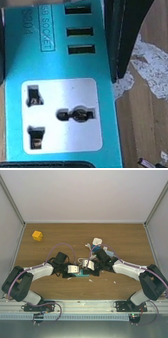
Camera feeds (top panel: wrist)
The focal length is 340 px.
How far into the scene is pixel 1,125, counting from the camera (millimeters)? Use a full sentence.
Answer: Pixel 1,125 appears at a camera distance of 173 millimeters.
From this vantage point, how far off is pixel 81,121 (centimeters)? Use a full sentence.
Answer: Looking through the camera, pixel 81,121 is about 15 centimeters away.
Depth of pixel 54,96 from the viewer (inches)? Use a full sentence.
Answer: The camera sees pixel 54,96 at a depth of 6 inches.
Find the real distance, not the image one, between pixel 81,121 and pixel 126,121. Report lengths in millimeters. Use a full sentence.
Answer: The segment joining pixel 81,121 and pixel 126,121 has a length of 44 millimeters.
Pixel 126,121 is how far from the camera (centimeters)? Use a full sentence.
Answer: From the lens, pixel 126,121 is about 19 centimeters away.
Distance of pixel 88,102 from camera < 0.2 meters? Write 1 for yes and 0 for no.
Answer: 1
